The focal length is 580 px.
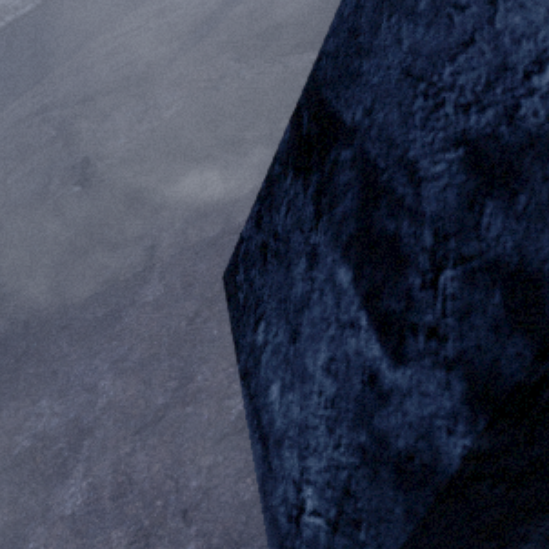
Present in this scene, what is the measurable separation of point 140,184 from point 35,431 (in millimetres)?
6230

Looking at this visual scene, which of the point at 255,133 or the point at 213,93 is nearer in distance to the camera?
the point at 255,133

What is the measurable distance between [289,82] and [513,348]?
14601 millimetres

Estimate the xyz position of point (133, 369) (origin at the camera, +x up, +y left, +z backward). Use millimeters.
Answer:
(-1279, 2019, -8823)

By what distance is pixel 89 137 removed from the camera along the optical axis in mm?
17343

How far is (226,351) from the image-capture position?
326 inches

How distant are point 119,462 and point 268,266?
7.35 meters

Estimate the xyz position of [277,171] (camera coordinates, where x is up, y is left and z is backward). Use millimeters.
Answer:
(186, -6, -1019)

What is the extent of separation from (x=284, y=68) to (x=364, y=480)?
15597mm

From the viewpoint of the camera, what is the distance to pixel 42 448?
8471mm

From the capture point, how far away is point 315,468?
0.70 metres

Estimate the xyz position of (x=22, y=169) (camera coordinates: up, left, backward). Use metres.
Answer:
(3.27, 7.72, -17.58)

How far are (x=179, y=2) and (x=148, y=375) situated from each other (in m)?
24.6

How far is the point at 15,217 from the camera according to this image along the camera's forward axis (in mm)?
14972

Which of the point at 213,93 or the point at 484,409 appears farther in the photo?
the point at 213,93

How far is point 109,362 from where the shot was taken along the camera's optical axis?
9164mm

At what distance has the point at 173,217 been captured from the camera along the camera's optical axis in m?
11.6

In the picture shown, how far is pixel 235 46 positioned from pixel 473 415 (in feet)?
63.9

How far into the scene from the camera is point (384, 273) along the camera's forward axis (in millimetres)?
636

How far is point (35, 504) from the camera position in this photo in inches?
308

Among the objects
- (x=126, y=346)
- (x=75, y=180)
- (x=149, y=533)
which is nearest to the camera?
(x=149, y=533)

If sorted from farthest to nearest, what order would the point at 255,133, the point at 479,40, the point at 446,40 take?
the point at 255,133 > the point at 446,40 > the point at 479,40

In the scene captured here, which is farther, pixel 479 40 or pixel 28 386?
pixel 28 386
